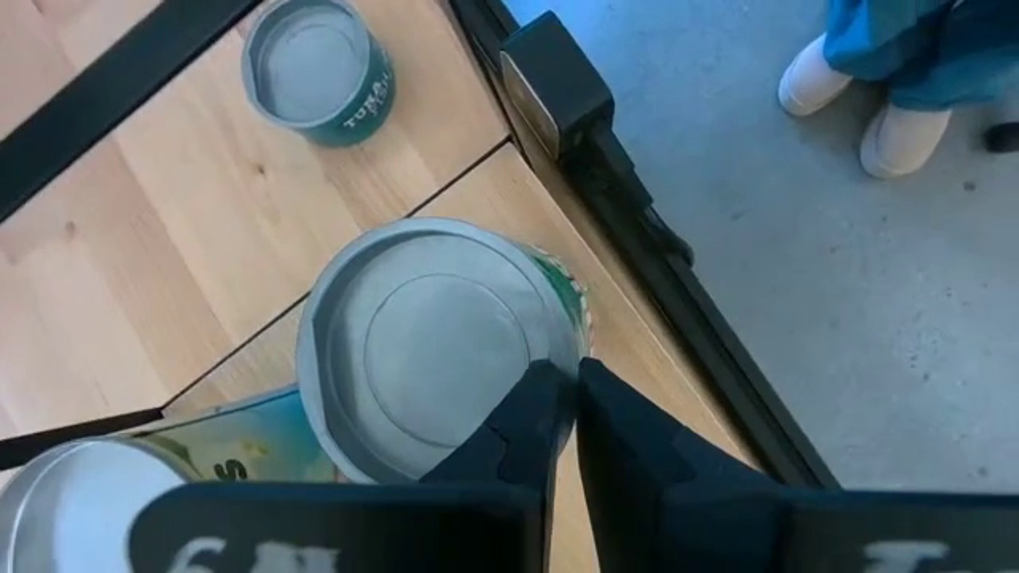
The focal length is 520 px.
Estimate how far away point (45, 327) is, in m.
0.295
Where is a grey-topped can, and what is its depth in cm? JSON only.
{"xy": [433, 347], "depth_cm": 11.6}
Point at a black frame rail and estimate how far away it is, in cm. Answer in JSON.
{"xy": [659, 261], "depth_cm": 24.2}
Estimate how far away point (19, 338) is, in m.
0.297
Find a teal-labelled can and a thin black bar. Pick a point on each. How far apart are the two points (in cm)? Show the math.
Teal-labelled can: pixel (317, 67), depth ~ 24.3 cm
Thin black bar: pixel (120, 96), depth ~ 8.2 cm
Difference in the image plane ~ 8.1 cm
Depth difference = 24.3 - 8.2 = 16.1 cm
Distance = sqrt(difference in the image plane**2 + depth difference**2) = sqrt(8.1**2 + 16.1**2) = 18.0 cm
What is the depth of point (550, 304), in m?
0.107
